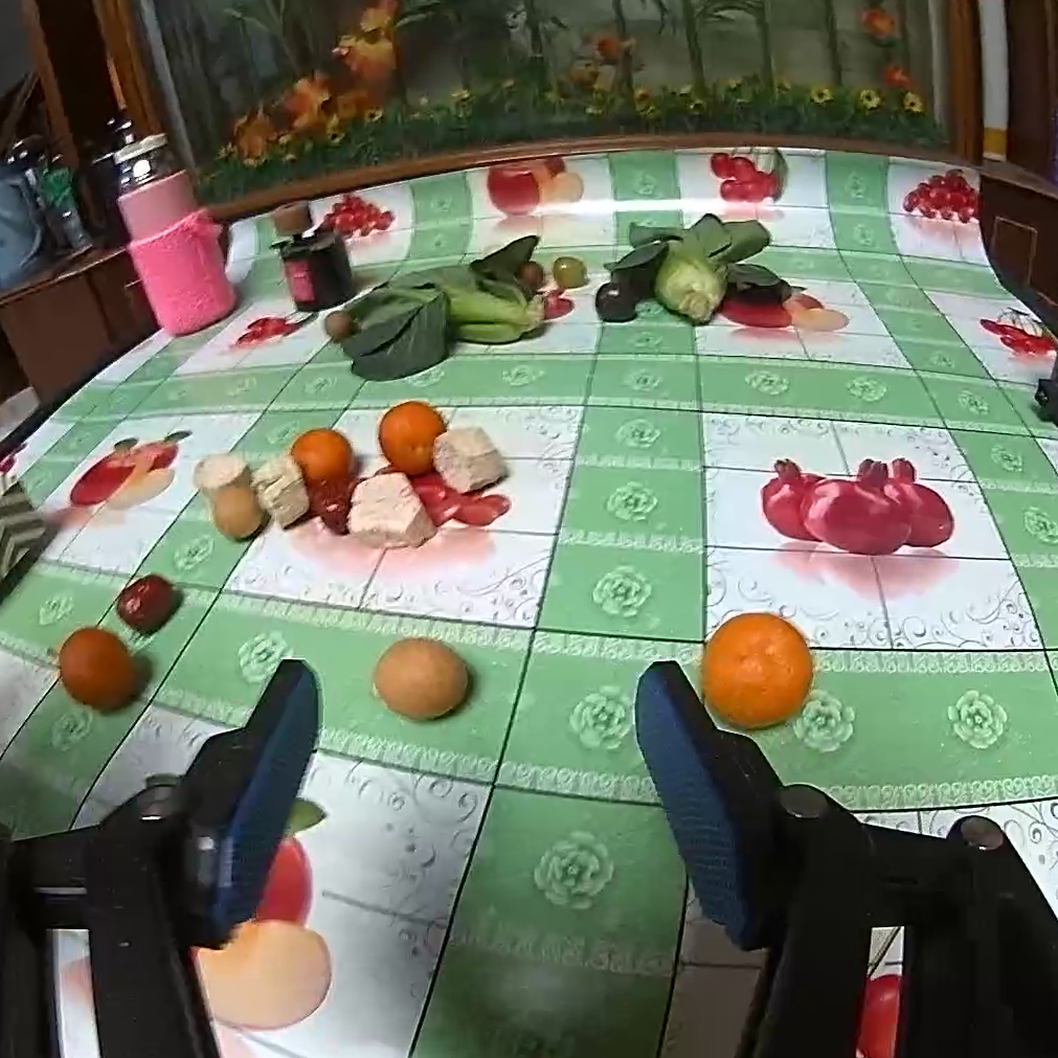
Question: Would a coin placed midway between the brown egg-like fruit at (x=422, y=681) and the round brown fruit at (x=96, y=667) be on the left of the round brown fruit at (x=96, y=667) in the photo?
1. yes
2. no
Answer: 2

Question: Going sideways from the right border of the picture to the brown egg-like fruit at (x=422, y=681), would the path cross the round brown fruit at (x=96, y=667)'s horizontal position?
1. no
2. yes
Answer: 1

